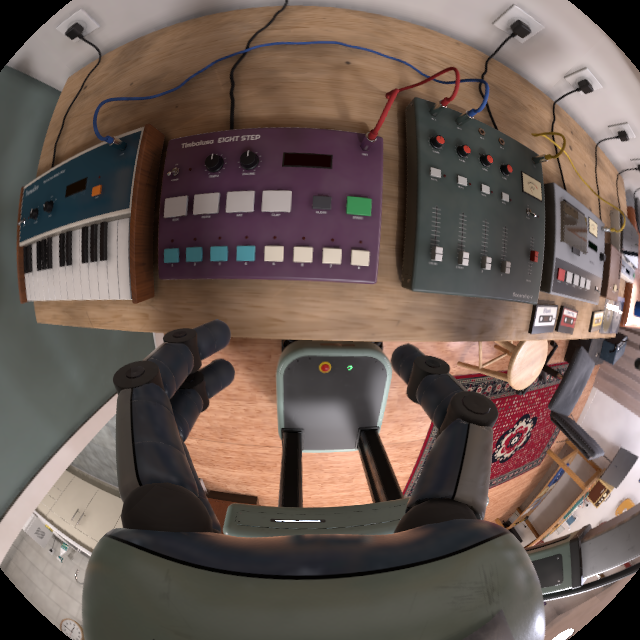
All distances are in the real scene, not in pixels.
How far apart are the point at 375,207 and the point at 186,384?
27.1 cm

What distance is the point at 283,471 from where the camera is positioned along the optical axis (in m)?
0.770

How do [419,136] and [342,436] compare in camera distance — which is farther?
[342,436]

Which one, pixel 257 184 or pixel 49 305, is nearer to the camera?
pixel 257 184

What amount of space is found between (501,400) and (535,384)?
0.436m

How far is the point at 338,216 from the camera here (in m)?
0.270

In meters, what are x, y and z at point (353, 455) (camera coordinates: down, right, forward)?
(0.884, 0.219, 1.415)

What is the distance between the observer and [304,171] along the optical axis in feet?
0.829

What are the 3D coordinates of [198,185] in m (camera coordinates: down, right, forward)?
(-0.168, -0.151, 0.246)

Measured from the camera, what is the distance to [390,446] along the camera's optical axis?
141.9cm

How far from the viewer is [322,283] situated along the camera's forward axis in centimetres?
33.1

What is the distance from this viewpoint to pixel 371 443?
94.0 cm

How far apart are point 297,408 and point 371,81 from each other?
1.064 meters

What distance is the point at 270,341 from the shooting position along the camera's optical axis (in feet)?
3.831

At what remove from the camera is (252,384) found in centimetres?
122.5

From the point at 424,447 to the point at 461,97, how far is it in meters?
1.829

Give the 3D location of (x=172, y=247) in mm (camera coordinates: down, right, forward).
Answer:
(-93, -189, 264)

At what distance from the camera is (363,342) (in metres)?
1.003

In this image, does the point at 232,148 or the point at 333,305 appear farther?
the point at 333,305

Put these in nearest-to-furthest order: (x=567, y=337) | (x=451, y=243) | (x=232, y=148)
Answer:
(x=232, y=148), (x=451, y=243), (x=567, y=337)

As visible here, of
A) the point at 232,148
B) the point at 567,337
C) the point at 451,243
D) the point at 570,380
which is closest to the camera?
the point at 232,148

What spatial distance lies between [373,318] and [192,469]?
31.5cm

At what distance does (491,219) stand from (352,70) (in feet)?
1.050
